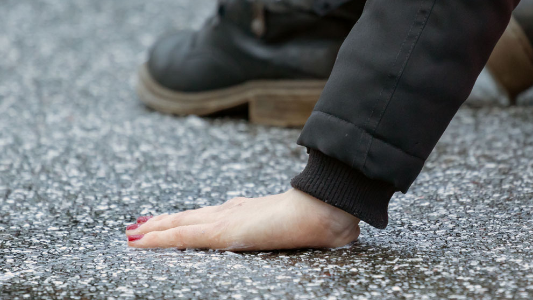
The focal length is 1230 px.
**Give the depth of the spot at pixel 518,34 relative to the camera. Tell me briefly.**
Along the camera's viewing axis, the spot at pixel 518,34 is 1.222 metres out.

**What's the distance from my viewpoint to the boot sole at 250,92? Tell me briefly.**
In camera coordinates, the boot sole at 250,92 has a depth of 1.239 metres.

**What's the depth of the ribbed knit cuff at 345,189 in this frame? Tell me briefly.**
The camera is separated from the ribbed knit cuff at 345,189 by 0.842 metres.

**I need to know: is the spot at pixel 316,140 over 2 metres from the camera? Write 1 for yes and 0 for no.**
0

